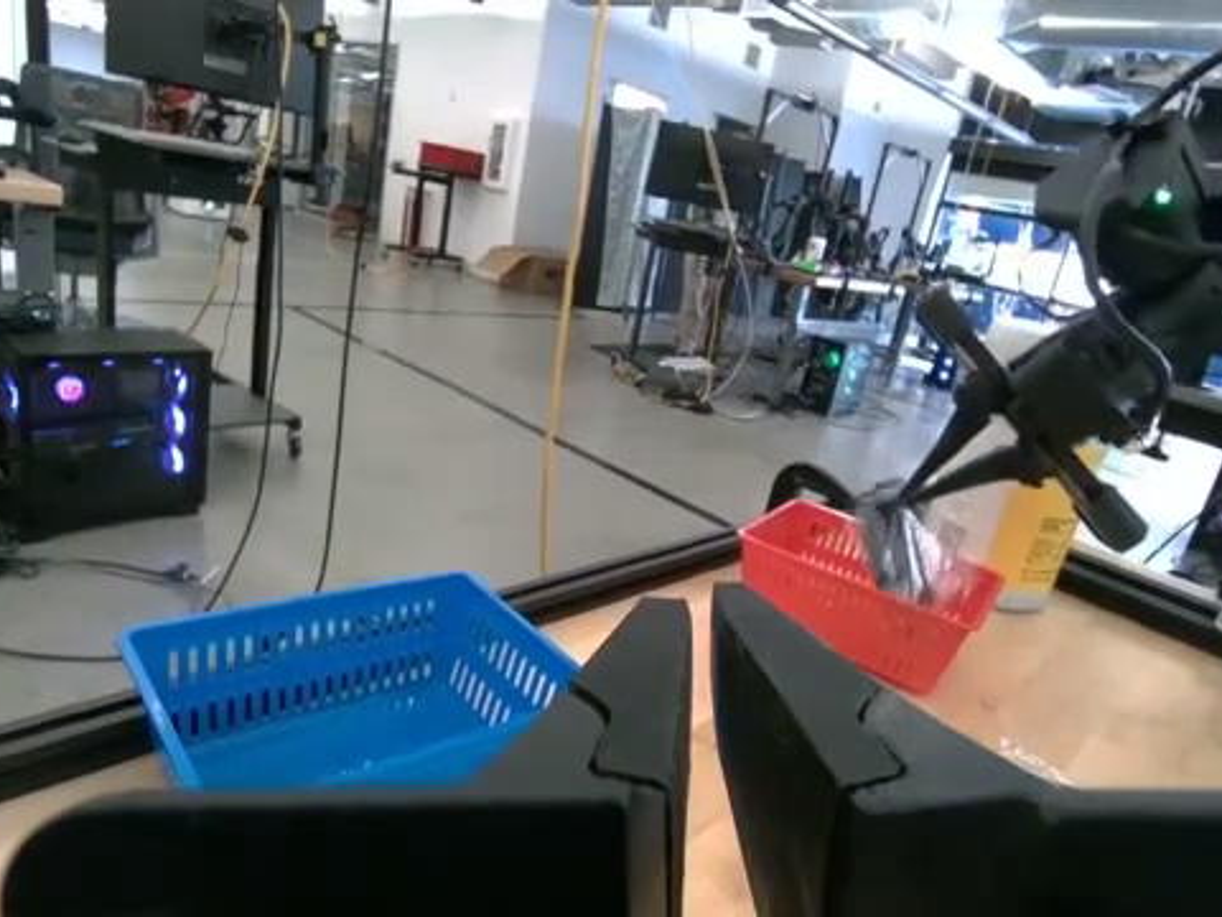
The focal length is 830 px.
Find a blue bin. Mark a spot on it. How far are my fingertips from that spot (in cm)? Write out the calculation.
Where the fingertips would meet: pixel (694, 611), depth ≈ 11.0 cm
Blue bin: pixel (375, 683), depth ≈ 37.9 cm
Forward = object depth - fingertip depth = 37.9 - 11.0 = 26.9 cm
Right of the fingertips ≈ -12.1 cm
Down from the fingertips ≈ 8.1 cm
Distance = √(forward² + right² + down²) = √(26.9² + (-12.1)² + 8.1²) = 30.6 cm
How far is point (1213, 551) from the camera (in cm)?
89.6
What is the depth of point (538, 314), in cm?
555.3
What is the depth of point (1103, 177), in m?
0.399
